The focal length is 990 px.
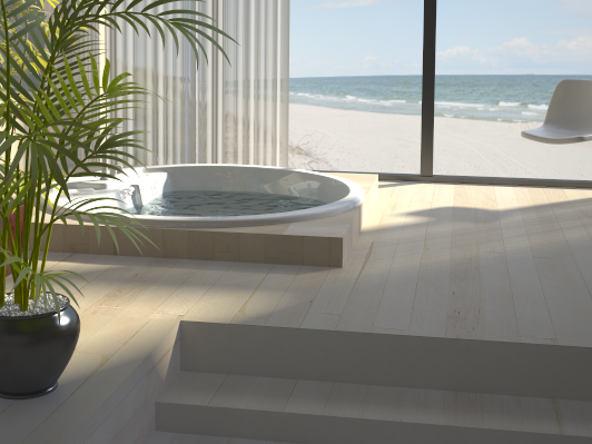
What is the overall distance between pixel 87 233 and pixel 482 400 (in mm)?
1875

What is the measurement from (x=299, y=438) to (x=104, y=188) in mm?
2358

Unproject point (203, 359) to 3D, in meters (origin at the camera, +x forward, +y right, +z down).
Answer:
(3.36, -0.31, 0.46)

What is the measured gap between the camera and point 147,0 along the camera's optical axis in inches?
239

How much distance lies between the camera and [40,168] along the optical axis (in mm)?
2664

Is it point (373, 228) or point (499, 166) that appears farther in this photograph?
point (499, 166)

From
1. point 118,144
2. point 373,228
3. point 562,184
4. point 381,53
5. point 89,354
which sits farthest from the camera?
point 381,53

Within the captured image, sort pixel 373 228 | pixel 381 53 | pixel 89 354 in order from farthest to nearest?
pixel 381 53 > pixel 373 228 > pixel 89 354

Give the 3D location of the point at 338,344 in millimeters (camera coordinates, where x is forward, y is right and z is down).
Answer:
(3273, 139, 393)

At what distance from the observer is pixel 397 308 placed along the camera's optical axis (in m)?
3.52

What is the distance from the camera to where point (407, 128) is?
641 inches

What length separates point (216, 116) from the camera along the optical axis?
6135 millimetres

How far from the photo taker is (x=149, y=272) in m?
3.96

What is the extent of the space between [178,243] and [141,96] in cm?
232

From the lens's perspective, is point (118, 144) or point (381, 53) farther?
point (381, 53)

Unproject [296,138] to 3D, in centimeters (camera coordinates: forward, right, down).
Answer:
(1627, 1, -138)

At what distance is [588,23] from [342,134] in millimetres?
4313

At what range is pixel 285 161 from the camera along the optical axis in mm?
6144

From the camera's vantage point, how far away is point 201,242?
13.6ft

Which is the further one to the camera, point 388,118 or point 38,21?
point 388,118

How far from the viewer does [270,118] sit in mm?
6124

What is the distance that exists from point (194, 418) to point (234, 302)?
0.56m

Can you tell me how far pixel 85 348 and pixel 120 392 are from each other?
0.33 metres
